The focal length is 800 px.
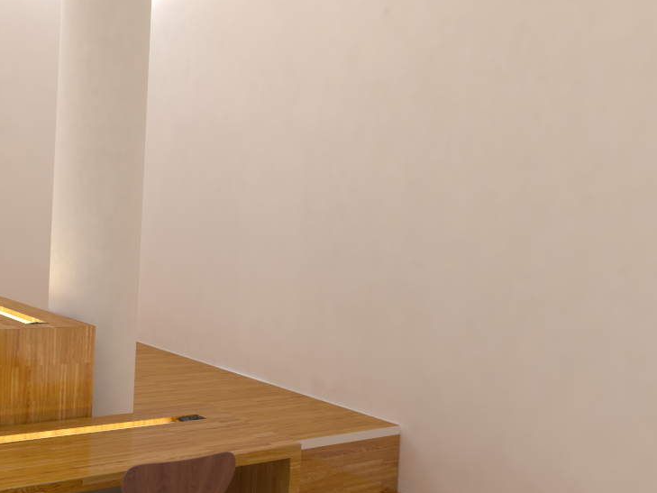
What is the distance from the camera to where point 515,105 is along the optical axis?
388cm

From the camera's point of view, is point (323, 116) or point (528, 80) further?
point (323, 116)

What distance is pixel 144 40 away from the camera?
395 centimetres

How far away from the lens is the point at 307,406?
4837 millimetres

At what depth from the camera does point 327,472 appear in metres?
4.14

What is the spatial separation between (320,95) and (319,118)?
151mm

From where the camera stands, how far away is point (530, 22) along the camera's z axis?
383 cm

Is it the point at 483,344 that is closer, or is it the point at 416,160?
the point at 483,344

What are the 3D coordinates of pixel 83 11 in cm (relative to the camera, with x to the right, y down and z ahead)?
(-116, -111, 380)

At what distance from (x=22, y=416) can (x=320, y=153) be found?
2581 mm

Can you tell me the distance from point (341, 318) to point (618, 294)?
6.29 feet

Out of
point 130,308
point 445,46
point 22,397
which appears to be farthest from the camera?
point 445,46

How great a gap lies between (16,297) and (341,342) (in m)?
3.26

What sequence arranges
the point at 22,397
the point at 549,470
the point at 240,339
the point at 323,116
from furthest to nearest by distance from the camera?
the point at 240,339, the point at 323,116, the point at 549,470, the point at 22,397

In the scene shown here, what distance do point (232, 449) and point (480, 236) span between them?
175 centimetres

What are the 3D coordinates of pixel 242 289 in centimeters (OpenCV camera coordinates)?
(-62, 31, 582)

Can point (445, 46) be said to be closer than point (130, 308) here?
No

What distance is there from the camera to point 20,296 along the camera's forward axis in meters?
6.76

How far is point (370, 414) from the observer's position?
466cm

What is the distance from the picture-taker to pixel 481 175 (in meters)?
4.04

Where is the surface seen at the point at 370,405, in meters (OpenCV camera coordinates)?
(0.25, 0.93, 4.66)

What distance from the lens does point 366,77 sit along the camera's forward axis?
15.7ft

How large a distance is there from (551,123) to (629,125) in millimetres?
409
